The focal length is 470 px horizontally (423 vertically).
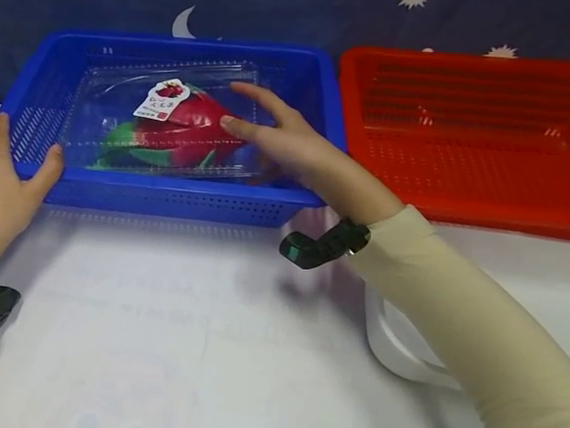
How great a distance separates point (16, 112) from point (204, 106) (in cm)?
19.8

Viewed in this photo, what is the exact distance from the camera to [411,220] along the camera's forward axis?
0.370 meters

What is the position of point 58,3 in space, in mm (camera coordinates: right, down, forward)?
(-262, -279, 511)

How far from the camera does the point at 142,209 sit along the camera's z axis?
51.0 cm

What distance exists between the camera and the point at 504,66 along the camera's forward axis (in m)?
0.643

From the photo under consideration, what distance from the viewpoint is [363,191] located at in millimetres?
386

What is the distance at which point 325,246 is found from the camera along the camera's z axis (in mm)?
399

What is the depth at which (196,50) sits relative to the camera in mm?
581

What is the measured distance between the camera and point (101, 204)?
1.650ft

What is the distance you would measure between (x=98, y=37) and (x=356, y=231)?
41.2 cm

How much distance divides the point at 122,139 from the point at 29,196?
14.7 centimetres

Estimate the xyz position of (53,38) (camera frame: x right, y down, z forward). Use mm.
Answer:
(-271, -235, 517)

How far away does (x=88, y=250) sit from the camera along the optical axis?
0.462 meters

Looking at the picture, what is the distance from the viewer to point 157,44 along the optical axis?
565 mm

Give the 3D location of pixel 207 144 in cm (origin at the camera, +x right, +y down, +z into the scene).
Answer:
(-7.8, -8.0, 48.4)

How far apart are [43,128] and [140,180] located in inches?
5.37
